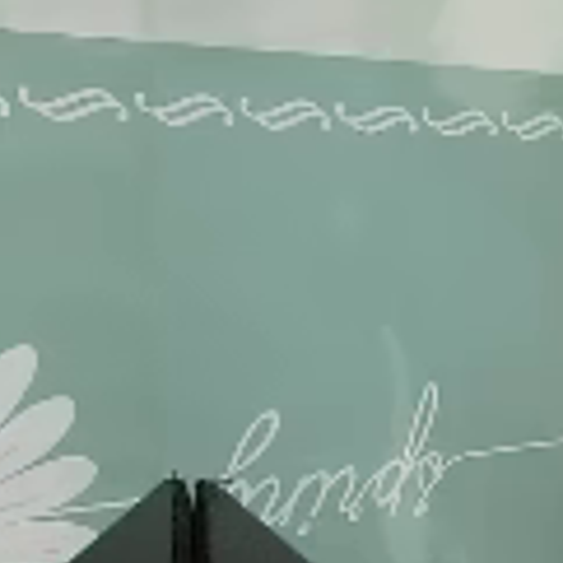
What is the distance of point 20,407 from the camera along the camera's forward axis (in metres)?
0.30

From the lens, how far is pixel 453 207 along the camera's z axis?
38.6 cm

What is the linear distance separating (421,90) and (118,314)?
0.428 feet

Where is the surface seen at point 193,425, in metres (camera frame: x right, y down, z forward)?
(-0.026, 0.043, 0.333)

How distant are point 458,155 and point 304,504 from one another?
0.423 feet

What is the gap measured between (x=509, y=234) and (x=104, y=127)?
15.7 centimetres

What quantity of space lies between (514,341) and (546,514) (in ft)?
0.22

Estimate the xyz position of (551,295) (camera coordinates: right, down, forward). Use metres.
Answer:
(0.097, 0.005, 0.412)

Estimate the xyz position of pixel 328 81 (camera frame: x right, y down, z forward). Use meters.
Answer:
(0.014, -0.063, 0.356)

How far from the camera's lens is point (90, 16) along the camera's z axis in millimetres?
312

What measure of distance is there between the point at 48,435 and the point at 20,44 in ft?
0.35

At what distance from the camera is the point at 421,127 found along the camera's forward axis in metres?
0.38

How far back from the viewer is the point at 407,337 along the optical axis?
37.7cm

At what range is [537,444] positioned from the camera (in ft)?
1.35

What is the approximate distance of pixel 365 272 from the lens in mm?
367

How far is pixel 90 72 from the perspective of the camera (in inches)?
12.30

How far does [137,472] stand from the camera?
323 millimetres
